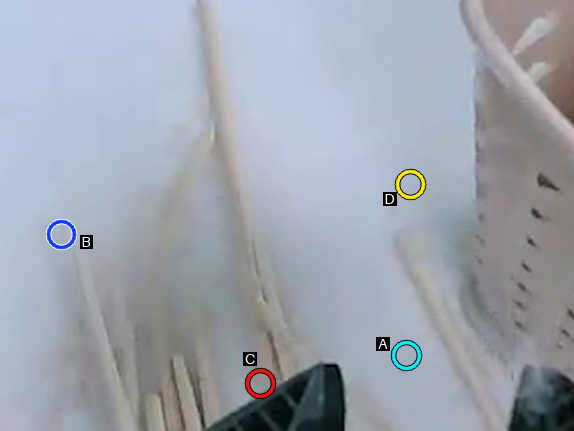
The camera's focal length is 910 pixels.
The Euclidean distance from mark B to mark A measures 0.130 meters.
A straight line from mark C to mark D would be 0.087 meters long.
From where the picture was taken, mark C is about 0.290 meters away.
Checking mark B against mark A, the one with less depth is mark A.
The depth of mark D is 0.319 meters.
